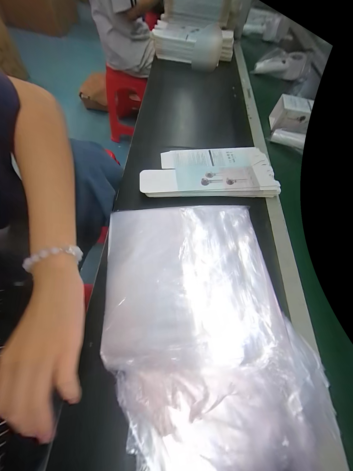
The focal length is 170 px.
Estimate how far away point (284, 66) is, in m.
0.550
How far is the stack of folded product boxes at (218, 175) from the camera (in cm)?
35.6
